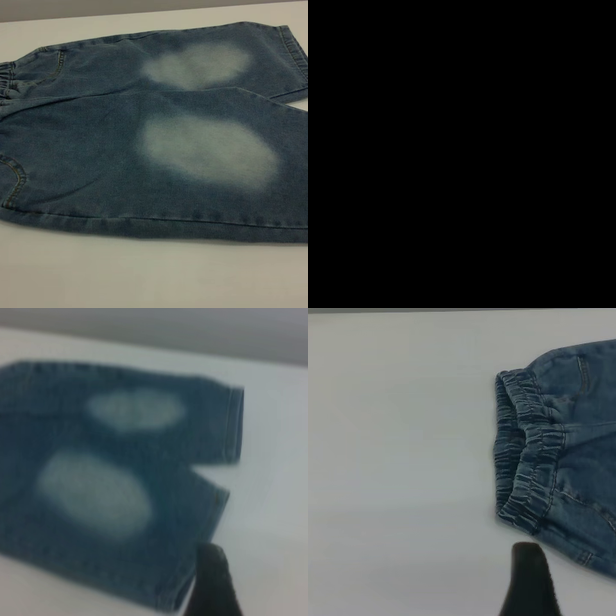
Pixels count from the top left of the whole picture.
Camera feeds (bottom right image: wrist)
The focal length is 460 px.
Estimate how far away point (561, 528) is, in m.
0.473
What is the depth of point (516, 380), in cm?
60.8
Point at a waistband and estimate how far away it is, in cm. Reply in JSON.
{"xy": [525, 476], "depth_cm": 49.6}
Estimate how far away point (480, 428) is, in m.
0.568
